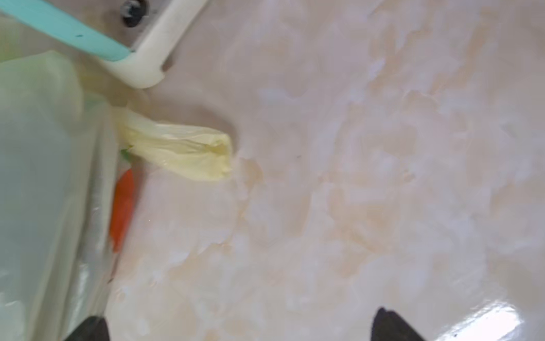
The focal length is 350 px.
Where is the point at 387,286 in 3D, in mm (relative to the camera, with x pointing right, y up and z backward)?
(70, -66, -231)

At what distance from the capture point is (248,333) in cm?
24.8

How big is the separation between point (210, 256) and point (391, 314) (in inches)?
6.97

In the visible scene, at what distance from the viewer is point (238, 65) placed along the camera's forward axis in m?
0.253

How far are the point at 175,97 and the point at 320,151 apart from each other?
0.118 meters

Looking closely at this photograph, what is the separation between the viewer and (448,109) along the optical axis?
8.90 inches

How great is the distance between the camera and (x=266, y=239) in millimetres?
246

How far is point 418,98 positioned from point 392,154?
37mm

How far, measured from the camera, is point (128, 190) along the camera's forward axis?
261 millimetres

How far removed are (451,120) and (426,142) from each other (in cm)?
1.9

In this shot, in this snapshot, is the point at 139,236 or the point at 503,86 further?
the point at 139,236

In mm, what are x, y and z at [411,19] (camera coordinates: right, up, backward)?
(91, 94, -231)

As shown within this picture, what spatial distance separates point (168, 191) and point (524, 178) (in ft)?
0.758

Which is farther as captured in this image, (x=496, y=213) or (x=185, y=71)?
(x=185, y=71)

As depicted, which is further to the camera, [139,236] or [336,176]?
[139,236]

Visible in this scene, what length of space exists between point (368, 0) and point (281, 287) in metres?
0.192

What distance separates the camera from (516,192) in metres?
0.218

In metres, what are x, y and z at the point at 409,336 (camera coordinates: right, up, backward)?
(0.032, -0.036, -0.089)

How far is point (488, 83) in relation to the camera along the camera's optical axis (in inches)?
8.74

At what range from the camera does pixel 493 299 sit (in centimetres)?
22.0

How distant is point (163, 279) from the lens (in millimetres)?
261
